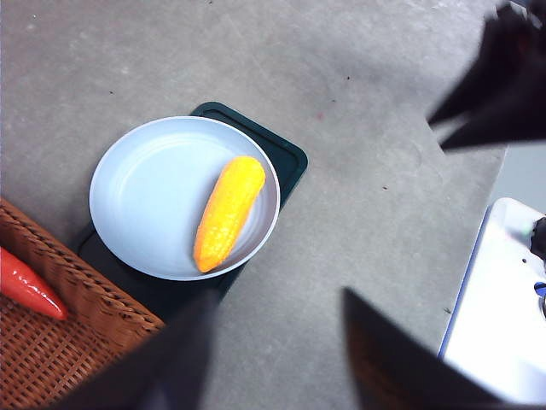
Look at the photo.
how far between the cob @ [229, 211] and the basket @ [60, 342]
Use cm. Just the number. 20.1
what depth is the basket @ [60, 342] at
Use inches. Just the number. 14.3
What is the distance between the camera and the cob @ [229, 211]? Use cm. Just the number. 42.4
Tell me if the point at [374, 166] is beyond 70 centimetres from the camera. no
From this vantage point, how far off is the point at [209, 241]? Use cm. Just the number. 40.9
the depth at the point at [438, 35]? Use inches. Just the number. 26.0
